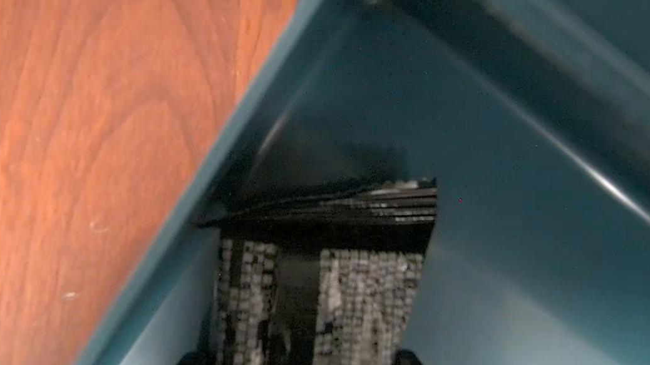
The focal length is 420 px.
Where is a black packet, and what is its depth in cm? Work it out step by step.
Pixel: (319, 321)
Opposite edges: (215, 348), (396, 352)
Size in the image = √((396 - 215)² + (352 - 348)²) = 181 px
Physical size ≈ 3.5 cm
Distance = focal length · physical size / size in the image = 420 · 3.5 / 181 = 8.1 cm
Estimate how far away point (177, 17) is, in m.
0.109
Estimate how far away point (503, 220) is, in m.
0.109
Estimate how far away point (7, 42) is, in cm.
10.3
